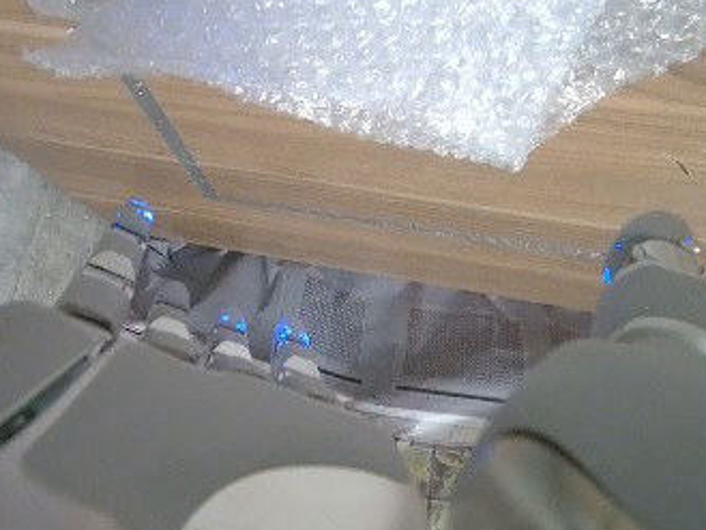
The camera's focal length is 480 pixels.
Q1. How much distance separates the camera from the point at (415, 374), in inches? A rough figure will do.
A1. Maybe 29 inches.

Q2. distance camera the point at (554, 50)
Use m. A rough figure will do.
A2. 0.21 metres or so.

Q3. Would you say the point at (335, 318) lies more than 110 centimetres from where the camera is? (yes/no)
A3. No.

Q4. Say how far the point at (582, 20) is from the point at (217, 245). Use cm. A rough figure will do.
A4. I'd say 63 centimetres.

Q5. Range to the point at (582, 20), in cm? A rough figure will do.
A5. 20 centimetres.

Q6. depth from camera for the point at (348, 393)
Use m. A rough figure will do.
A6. 0.73 metres, roughly.

